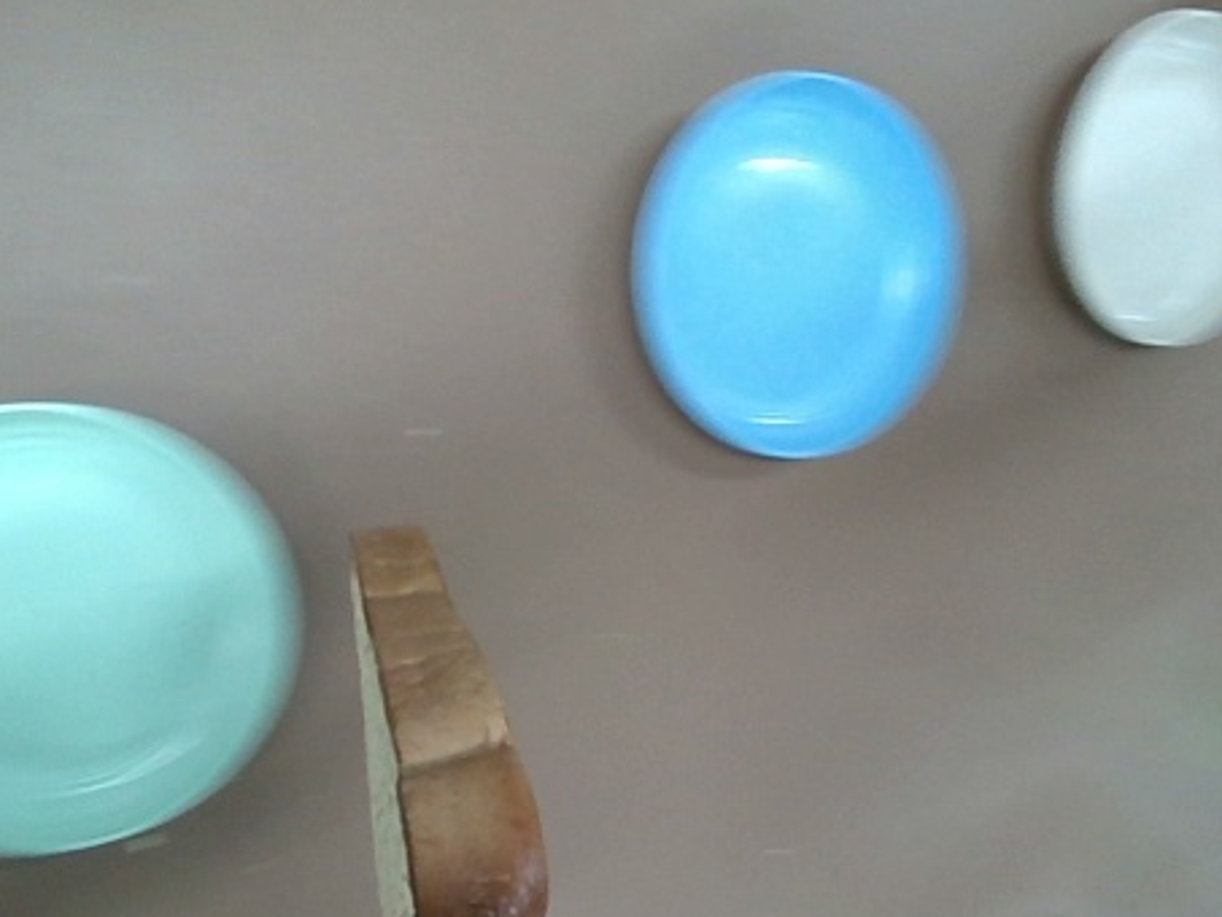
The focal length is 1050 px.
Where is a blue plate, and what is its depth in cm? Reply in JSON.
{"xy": [797, 233], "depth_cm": 56.4}
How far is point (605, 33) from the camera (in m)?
0.512
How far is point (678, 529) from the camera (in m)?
0.586
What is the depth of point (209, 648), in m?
0.494
